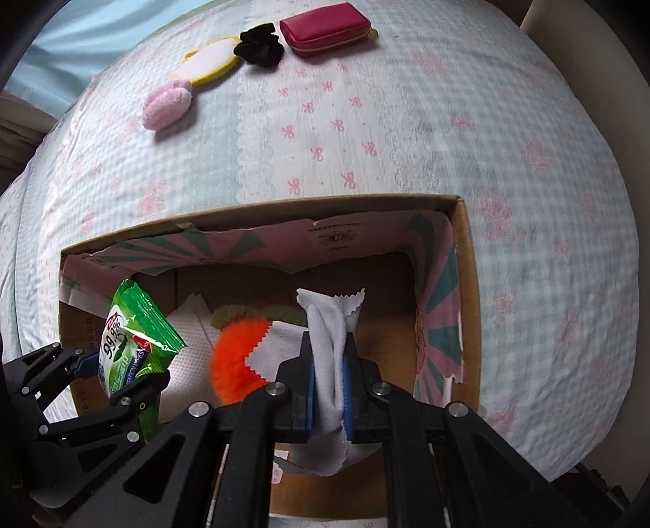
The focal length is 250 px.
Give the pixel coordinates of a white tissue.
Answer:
(191,320)

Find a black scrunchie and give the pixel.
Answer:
[260,44]

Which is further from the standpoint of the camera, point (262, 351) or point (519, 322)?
point (519, 322)

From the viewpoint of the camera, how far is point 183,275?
203 mm

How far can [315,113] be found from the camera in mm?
201

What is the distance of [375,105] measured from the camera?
7.63 inches

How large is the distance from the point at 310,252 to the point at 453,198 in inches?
3.47

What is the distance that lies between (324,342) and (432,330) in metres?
0.07

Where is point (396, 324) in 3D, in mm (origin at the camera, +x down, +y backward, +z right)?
(35, -177, 53)

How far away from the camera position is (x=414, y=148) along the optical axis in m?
0.19

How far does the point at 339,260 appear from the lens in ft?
0.61

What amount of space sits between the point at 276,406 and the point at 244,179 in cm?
19.6

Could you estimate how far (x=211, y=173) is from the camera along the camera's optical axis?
0.697 feet

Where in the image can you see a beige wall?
(588,49)

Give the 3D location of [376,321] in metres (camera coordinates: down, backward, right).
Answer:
(0.033, -0.180, 0.038)

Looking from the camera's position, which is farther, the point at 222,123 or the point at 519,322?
the point at 222,123

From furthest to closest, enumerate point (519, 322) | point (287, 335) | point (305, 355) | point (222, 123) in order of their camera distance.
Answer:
point (222, 123) > point (519, 322) > point (287, 335) > point (305, 355)

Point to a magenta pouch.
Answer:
(326, 29)

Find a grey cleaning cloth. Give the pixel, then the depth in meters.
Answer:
(329, 325), 0.114 meters

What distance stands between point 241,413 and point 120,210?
12.11 inches

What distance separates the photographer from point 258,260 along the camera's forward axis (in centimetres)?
17.0

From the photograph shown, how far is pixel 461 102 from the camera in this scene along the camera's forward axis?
182 millimetres

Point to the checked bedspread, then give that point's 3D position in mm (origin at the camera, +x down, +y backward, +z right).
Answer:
[406, 122], at (-143, -189, 76)
